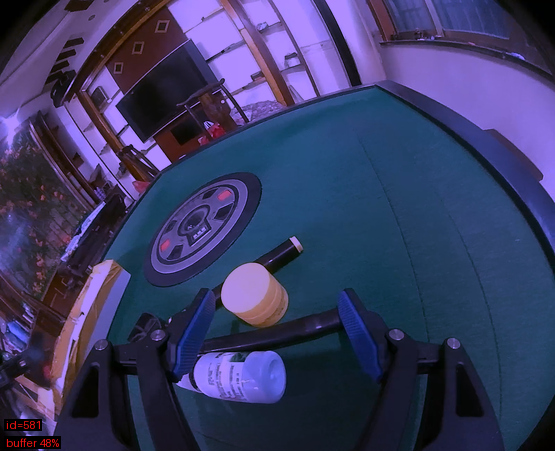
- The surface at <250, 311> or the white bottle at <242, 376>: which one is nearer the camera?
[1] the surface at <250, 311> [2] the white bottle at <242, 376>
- 2
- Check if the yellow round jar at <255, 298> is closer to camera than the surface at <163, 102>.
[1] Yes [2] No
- 1
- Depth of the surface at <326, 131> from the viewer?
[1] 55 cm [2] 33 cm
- 2
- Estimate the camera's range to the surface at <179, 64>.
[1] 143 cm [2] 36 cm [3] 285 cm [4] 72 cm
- 1
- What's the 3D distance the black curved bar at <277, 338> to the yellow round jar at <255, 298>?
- 3 cm
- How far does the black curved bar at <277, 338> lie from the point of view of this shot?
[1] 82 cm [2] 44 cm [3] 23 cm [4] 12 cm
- 4
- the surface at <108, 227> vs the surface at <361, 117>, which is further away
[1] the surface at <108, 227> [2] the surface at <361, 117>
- 1
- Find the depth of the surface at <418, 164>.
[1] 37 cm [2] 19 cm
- 2
